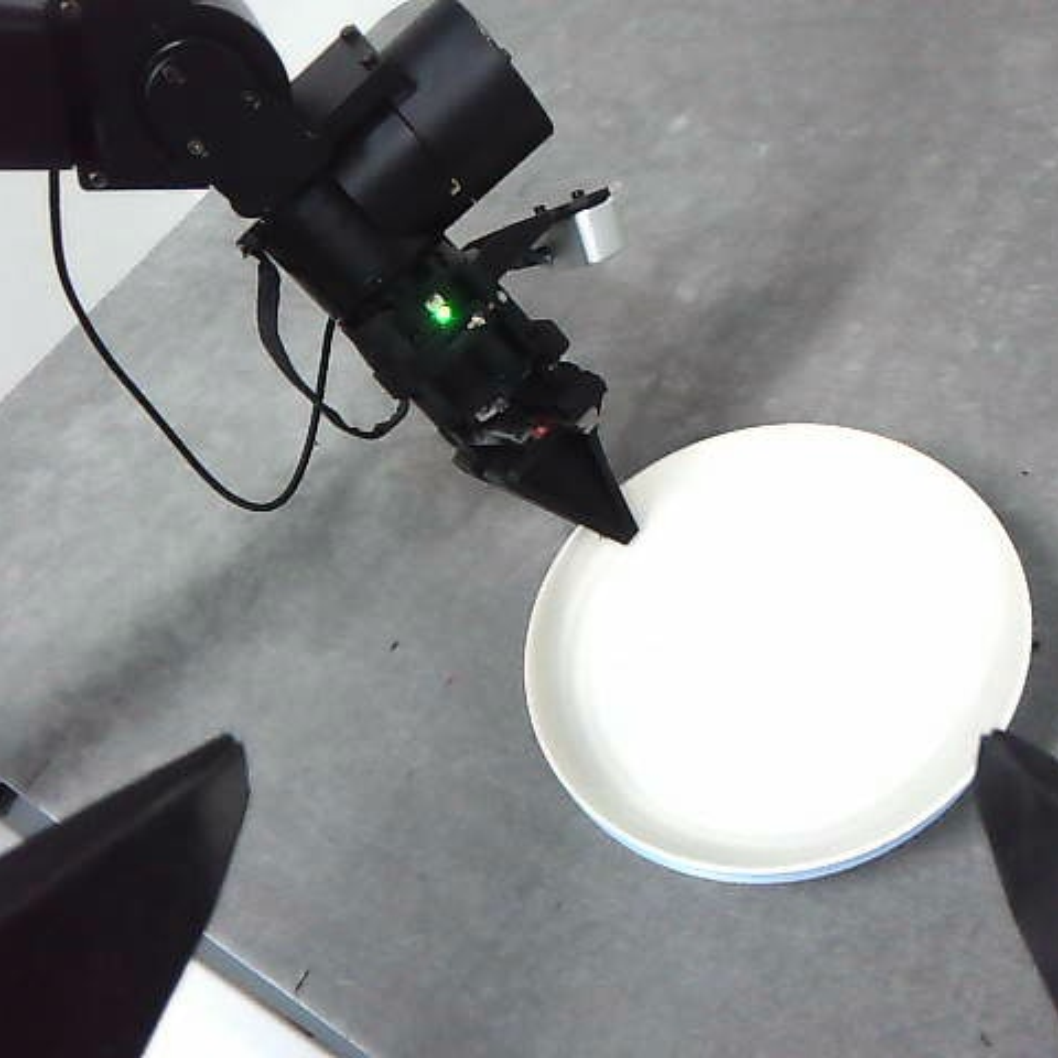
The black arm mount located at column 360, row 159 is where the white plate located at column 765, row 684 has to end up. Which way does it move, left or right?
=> Left.
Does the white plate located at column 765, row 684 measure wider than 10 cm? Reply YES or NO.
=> YES.
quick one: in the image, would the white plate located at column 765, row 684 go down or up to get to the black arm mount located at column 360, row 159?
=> Up.
